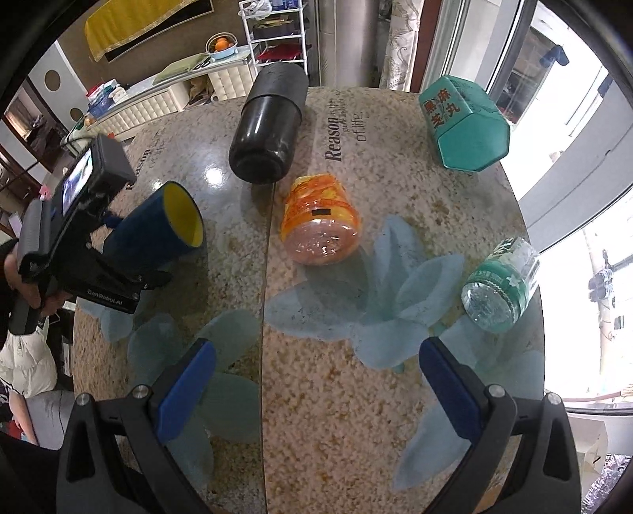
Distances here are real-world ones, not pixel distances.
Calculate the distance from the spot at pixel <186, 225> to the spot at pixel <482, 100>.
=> That's roughly 36.1 centimetres.
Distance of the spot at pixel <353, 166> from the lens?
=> 26.6 centimetres, roughly.
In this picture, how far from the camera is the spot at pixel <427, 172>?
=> 26.1 centimetres or so.
